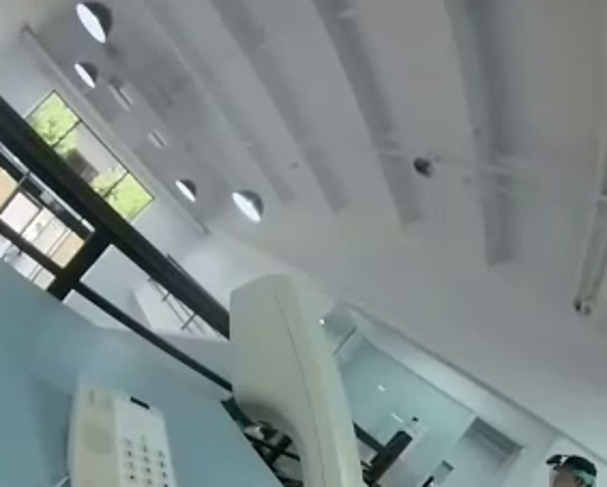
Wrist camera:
Taking depth into account, what's the distance between the point at (129,84) and the handset at pixel (297,419)?
Answer: About 7.71 meters
From the point at (391,222), how far is the point at (385,194)?
Answer: About 0.55 meters
What's the camera depth reading for the point at (234,213)?
Answer: About 7.71 meters
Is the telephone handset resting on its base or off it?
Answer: Off its base
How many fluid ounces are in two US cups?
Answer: 16 fluid ounces
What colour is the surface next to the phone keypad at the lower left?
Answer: The surface is light blue.
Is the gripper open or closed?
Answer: Can't tell, no gripper fingers are visible
